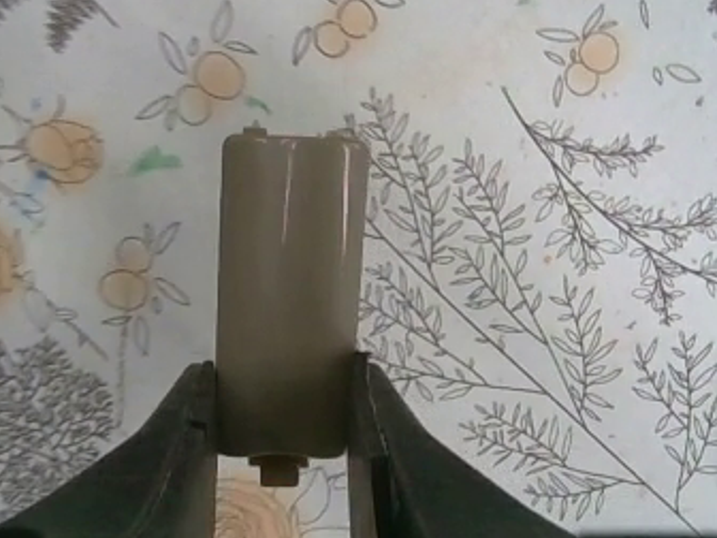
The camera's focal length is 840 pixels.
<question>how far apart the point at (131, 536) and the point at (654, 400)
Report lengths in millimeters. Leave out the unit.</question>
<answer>191</answer>
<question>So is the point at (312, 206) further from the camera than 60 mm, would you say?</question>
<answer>yes</answer>
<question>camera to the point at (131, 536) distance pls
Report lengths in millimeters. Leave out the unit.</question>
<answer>73</answer>
